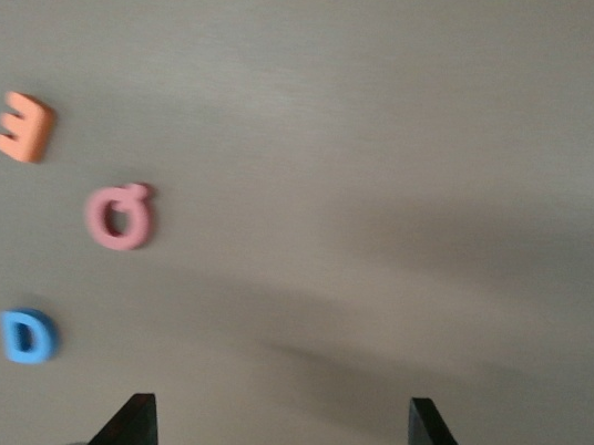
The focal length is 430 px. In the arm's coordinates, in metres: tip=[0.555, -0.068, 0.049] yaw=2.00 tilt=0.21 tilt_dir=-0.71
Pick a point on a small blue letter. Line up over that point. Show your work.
Small blue letter: at (30, 335)
Spot straight below the gripper: (310, 357)
Gap right in the image ~ -0.167 m
Gap up in the image ~ 0.003 m
Image right, in the arm's axes = (cos(yaw), sin(yaw)) = (cos(2.00), sin(2.00)) = (-0.416, 0.909)
Image up, in the arm's axes = (-sin(yaw), cos(yaw)) = (-0.909, -0.416)
Move = gap right * image right + gap up * image up = -0.167 * (-0.416, 0.909) + 0.003 * (-0.909, -0.416) = (0.067, -0.153) m
Goal = tip + move = (0.555, -0.068) + (0.067, -0.153) = (0.622, -0.221) m
Length of the move = sqrt(0.067**2 + (-0.153)**2) = 0.167 m
Lined up before the move (within 0.02 m)? 0.167 >= 0.02, so no
